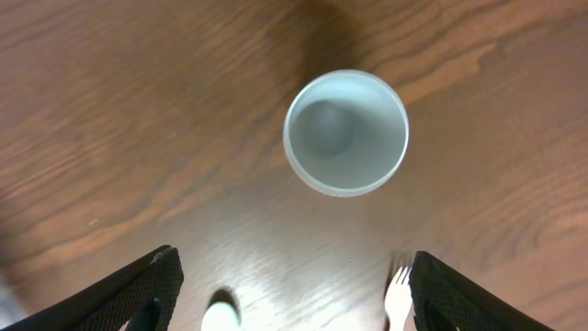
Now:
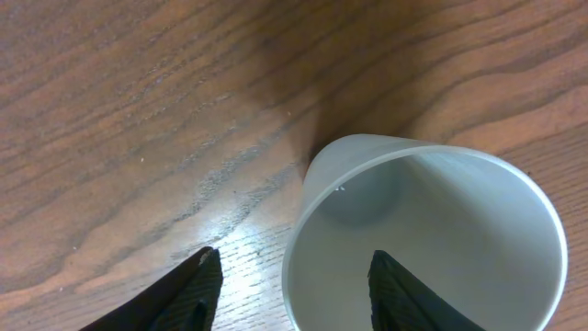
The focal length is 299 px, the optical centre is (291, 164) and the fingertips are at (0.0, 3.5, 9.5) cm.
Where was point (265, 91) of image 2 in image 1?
[269, 79]
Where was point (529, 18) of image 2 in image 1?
[409, 28]
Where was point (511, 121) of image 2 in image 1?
[413, 84]
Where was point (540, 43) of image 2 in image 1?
[418, 40]
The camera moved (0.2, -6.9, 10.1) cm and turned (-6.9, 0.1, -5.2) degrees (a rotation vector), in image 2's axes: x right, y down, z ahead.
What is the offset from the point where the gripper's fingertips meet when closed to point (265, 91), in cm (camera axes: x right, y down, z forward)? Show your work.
Match in image 1: (269, 79)
Lens distortion: small
Without the rotation = (269, 79) rotated by (6.9, -0.1, 5.2) degrees = (277, 37)
Parallax in y = 37 - 91 = -54 px
Pixels from centre = 37 - 164 = -127 px
Depth = (focal length · move down - pixels from centre · move ahead) / parallax = (299 · (-6.9) - (-127) · 10.1) / (-54) = (-2063.1 - (-1282.7)) / (-54) = -780.4 / (-54) = 14.5 cm
Right of the camera = (x - centre x) · depth / focal length = (265 - 291) · 14.5 / 299 = -1.3 cm
Down from the camera = (y - centre y) · depth / focal length = (91 - 164) · 14.5 / 299 = -3.5 cm
From the fingertips = (right, down, depth) - fingertips = (-1.3, -3.5, 14.5) - (0.0, 3.5, 9.5) = (-1.3, -7.0, 5.0) cm
Between the fingers? no
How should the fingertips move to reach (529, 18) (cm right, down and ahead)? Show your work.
Match in image 1: (409, 28)
Lens distortion: small
Without the rotation = (409, 28) rotated by (6.9, -0.1, 5.2) degrees = (430, -6)
Parallax in x = 430 - 529 = -99 px
Pixels from centre = 430 - 291 = 139 px
Depth = (focal length · move right - pixels from centre · move ahead) / parallax = (299 · 0.2 - 139 · 10.1) / (-99) = (59.8 - 1403.9) / (-99) = -1344.1 / (-99) = 13.6 cm
Right of the camera ≈ 11.0 cm
Down from the camera ≈ -6.6 cm
From the fingertips = (right, down, depth) - fingertips = (11.0, -6.6, 13.6) - (0.0, 3.5, 9.5) = (11.0, -10.1, 4.1) cm
Between the fingers? no
